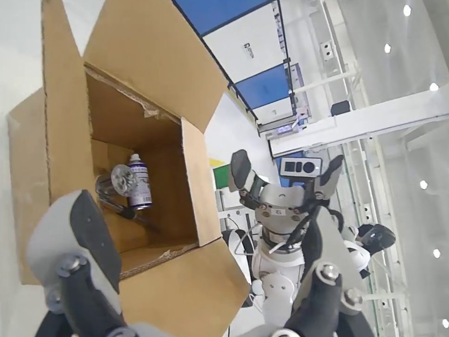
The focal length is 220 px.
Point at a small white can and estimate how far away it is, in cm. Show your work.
Location: (139, 199)
Edges: (133, 154), (141, 208)
Size in pixels = √((141 − 133)² + (208 − 154)²) = 55 px
Real size ≈ 11.6 cm
Distance = focal length × real size ÷ size in pixels = 220 × 11.6 ÷ 55 = 46.4 cm
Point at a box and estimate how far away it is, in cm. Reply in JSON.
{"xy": [146, 87], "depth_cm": 30.8}
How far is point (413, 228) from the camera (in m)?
5.218
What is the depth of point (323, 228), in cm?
10.3
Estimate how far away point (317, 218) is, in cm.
10.8
